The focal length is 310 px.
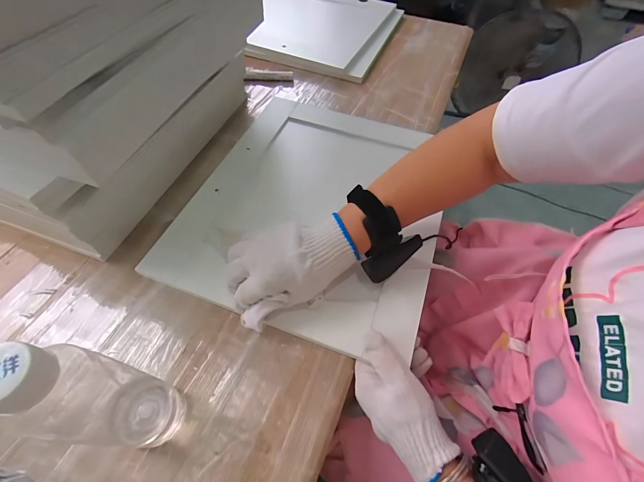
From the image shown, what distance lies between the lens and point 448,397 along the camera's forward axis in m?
0.39

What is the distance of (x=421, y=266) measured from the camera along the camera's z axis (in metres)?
0.39

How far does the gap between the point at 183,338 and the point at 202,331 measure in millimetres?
20

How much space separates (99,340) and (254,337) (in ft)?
0.55

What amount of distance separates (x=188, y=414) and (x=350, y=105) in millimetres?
546

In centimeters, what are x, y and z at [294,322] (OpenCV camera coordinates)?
(-3.1, 9.1, 35.1)

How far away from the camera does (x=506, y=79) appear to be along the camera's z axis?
1438 millimetres

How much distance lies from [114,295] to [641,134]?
1.661ft

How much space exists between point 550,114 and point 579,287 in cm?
13.7

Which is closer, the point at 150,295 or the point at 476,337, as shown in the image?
the point at 150,295

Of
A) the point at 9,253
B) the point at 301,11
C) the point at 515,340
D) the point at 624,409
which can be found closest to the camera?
the point at 624,409

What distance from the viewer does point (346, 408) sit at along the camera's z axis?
36.8 centimetres

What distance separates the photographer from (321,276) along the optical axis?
32.1 cm

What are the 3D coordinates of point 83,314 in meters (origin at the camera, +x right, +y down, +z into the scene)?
(-0.274, 0.084, 0.361)

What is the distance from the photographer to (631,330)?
7.78 inches

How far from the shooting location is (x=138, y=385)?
0.31 m

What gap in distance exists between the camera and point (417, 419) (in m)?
0.28

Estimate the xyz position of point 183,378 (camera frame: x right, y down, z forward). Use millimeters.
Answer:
(-143, 142, 323)

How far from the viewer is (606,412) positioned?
196 mm

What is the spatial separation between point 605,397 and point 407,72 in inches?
25.44

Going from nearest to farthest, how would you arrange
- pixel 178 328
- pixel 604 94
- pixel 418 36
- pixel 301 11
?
pixel 604 94 → pixel 178 328 → pixel 418 36 → pixel 301 11

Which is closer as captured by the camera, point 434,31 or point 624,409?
point 624,409

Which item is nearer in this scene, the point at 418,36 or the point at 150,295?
the point at 150,295
